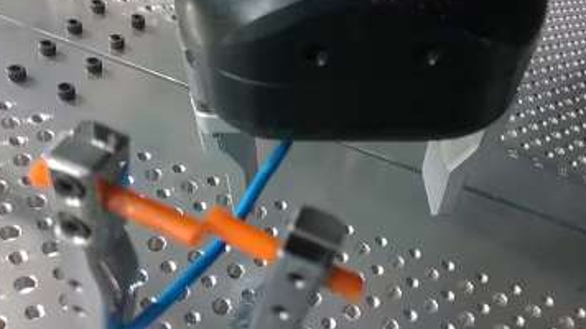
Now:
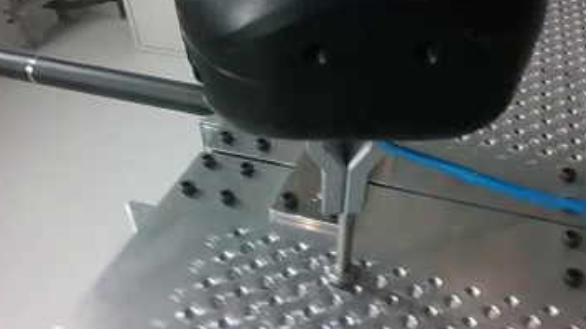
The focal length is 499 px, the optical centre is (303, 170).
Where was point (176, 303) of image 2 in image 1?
out of view
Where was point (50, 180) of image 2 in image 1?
out of view
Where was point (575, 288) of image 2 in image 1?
[12, 81]
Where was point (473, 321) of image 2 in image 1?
out of view
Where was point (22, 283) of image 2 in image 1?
out of view
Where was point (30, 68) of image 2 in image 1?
out of view
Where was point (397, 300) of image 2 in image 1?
out of view
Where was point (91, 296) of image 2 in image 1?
out of view
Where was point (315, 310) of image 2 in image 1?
out of view
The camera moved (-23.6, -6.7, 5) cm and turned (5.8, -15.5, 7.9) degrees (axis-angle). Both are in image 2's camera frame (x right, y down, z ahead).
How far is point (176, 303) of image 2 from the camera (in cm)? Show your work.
Match in image 1: out of view, so can't triangulate
Depth by eye ≈ 27.3 cm
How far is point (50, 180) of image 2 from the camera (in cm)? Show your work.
Match in image 1: out of view, so can't triangulate
Depth by eye ≈ 140.1 cm
